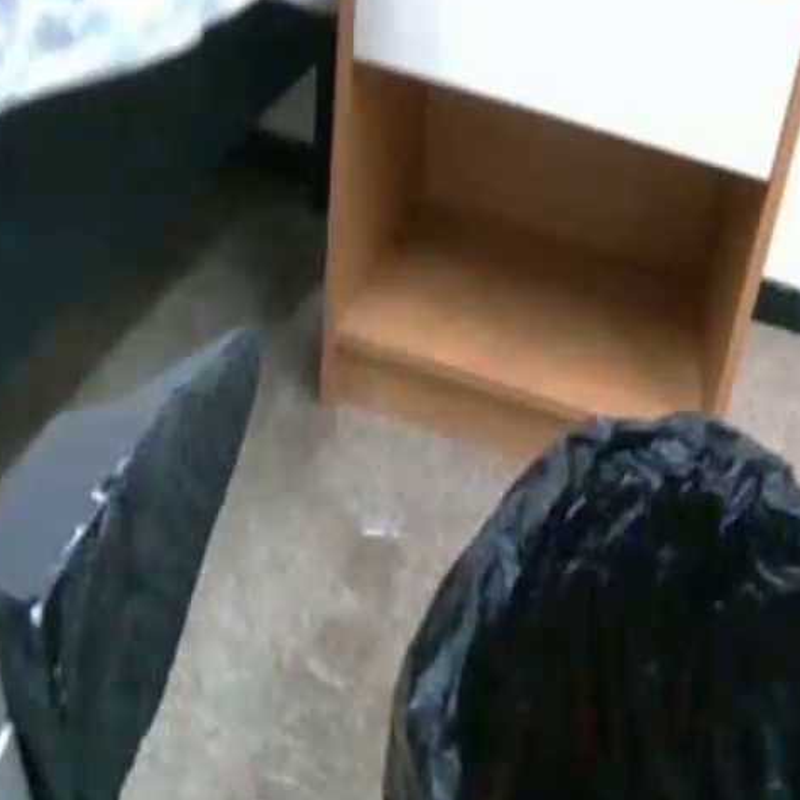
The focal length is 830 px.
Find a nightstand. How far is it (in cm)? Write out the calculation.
Pixel: (586, 17)
Edges: (337, 81), (782, 192)
Size in pixels = sqrt((782 - 337)^2 + (192 - 81)^2) = 459 px
Actual size ≈ 38.7 cm
Distance from the camera = focal length * actual size / size in pixels = 830 * 38.7 / 459 = 70.0 cm
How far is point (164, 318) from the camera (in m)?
0.81
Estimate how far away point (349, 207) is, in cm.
77.8
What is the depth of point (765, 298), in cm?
111.4
